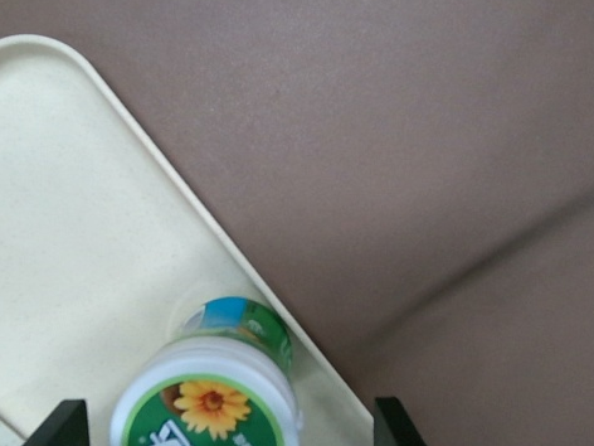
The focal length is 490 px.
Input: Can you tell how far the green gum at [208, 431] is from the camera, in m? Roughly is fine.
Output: ~0.13m.
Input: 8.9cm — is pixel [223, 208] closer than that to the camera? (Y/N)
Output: N.
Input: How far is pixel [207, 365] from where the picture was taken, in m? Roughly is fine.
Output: ~0.13m.
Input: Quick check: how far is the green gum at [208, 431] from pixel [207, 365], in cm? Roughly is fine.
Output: ~2cm.
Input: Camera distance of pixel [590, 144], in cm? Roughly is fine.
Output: ~21cm.
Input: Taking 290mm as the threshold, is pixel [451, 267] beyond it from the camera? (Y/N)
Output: N.
